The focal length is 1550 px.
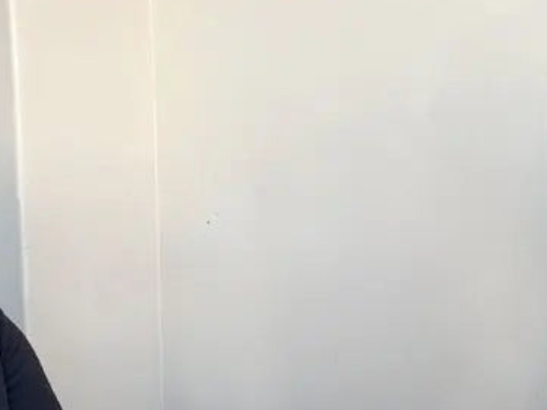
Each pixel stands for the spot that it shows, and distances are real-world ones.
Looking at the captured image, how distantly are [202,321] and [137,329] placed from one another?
125 millimetres

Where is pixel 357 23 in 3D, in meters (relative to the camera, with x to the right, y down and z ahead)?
(0.15, -0.32, 2.77)

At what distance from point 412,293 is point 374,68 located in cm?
40

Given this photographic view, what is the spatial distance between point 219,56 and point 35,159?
1.40 ft

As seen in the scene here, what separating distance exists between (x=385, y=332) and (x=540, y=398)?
323 millimetres

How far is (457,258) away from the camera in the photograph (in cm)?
269

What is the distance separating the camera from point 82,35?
9.24 feet

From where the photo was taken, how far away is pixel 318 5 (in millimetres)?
2809

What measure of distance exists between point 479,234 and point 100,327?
0.74m

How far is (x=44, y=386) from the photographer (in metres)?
2.13

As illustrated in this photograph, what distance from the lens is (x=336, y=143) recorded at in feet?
9.20

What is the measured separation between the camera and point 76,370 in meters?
2.83

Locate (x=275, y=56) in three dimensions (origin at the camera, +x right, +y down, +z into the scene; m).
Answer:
(0.00, -0.27, 2.86)

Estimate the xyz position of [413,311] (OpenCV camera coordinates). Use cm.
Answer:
(25, 19, 275)

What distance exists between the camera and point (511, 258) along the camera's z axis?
2621mm

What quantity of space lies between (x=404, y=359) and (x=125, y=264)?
0.57m

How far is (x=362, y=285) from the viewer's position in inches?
110

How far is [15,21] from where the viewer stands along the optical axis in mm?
2690
